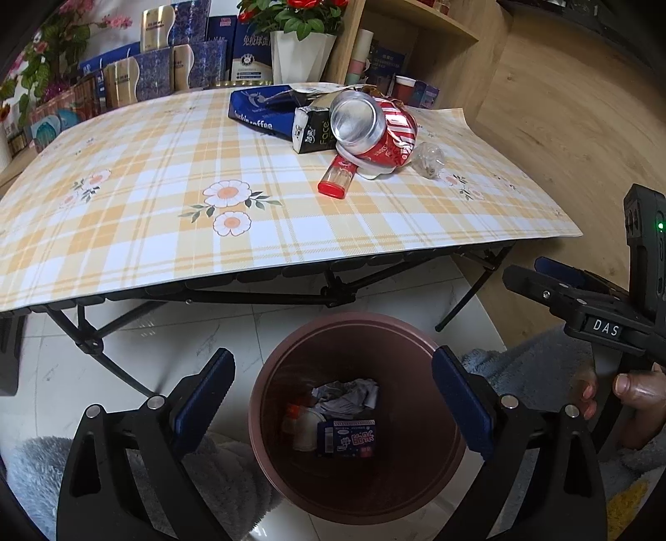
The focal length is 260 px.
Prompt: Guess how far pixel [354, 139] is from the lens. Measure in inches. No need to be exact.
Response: ~8in

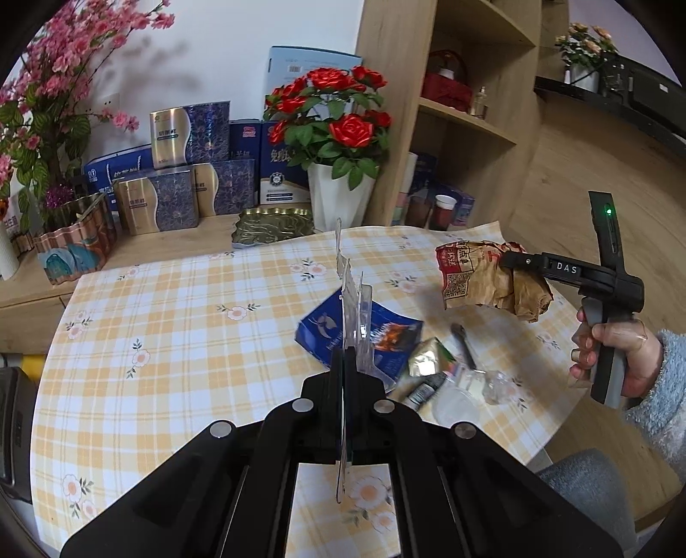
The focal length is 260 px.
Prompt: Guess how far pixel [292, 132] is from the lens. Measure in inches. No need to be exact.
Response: ~17in

